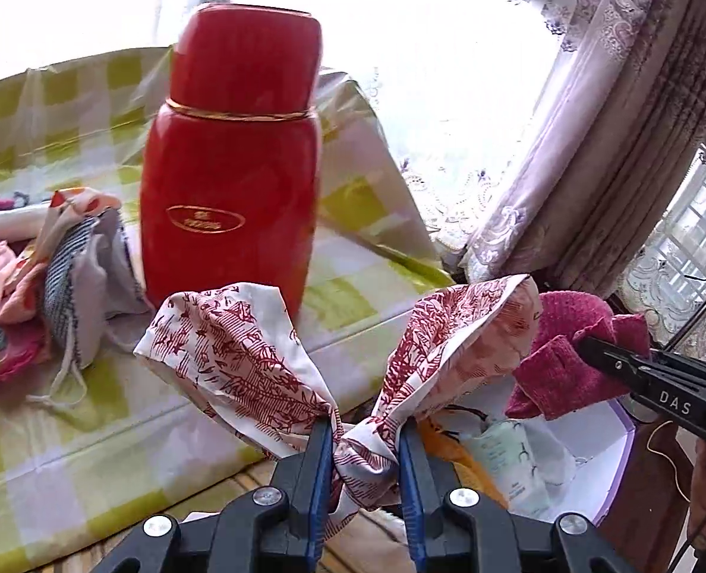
Question: What's the camera's distance to point <565, 284> in mm? A rough figure will do.
Answer: 1611

Question: Okay, point <408, 104> versus point <656, 199>: which one's closer to the camera?
Answer: point <408, 104>

Question: In this picture, how far from the camera is point <468, 103> in mm? A rough figure will do.
Answer: 919

Question: Is point <394, 465> less than 200 millimetres away from where the picture was taken? (yes/no)
Answer: yes

Question: Which one's nearer, point <407, 214> or point <320, 294>?
Answer: point <320, 294>

